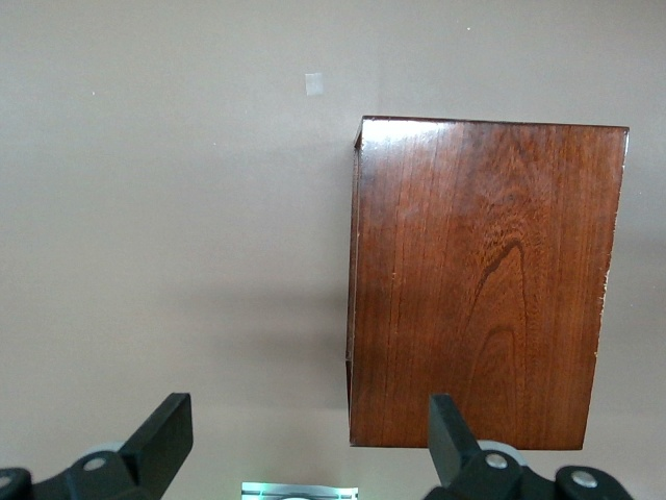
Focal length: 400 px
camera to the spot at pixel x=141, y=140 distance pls 585 mm.
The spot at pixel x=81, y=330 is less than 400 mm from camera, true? No.
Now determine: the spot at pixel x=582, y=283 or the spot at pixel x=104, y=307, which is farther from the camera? The spot at pixel x=104, y=307.
